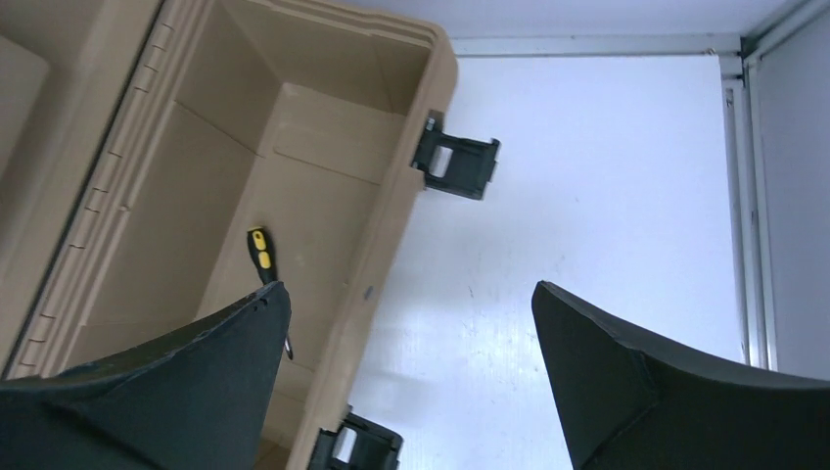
From this vantage point, how far off is the bin at (278,110)? Approximately 518 mm.
Is the bin at (278,110) to the gripper's left or to its right? Left.
Is 700 mm more than the distance from the fingertips to the screwdriver at (260,242)? Return a boolean. True
